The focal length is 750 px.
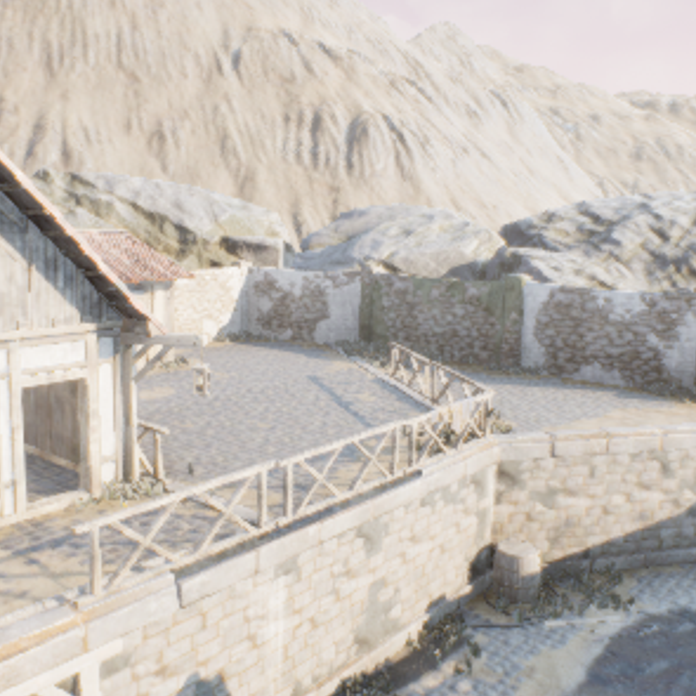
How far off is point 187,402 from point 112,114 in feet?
147

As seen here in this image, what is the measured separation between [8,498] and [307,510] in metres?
4.82

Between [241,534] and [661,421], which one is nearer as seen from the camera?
[241,534]

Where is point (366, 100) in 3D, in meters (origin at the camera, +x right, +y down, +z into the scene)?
(1.58, -21.85, 66.09)

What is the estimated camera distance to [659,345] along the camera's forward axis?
2305cm

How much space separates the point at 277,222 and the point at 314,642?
28.2 metres

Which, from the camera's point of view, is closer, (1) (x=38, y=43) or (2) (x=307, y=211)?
(2) (x=307, y=211)

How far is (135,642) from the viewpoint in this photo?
9.86 m

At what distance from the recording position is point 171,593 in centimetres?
1009

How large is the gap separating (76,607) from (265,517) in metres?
3.24

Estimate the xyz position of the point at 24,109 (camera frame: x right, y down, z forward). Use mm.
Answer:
(-24491, -18056, 55853)

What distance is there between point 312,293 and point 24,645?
23.2 metres

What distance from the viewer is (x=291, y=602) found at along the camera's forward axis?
482 inches

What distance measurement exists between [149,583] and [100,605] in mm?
744

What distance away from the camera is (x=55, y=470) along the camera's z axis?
48.1ft

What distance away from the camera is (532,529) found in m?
17.8

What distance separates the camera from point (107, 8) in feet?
219

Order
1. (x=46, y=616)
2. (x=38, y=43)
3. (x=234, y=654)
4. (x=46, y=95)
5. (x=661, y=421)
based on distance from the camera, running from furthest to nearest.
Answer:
(x=38, y=43) → (x=46, y=95) → (x=661, y=421) → (x=234, y=654) → (x=46, y=616)

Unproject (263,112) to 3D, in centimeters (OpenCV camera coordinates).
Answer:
(-713, -1967, 6216)

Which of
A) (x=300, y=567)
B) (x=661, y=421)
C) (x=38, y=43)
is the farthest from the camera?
(x=38, y=43)

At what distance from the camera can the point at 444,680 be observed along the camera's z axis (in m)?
13.9

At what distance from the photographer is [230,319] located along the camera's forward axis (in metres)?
31.8

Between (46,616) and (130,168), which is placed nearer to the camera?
(46,616)
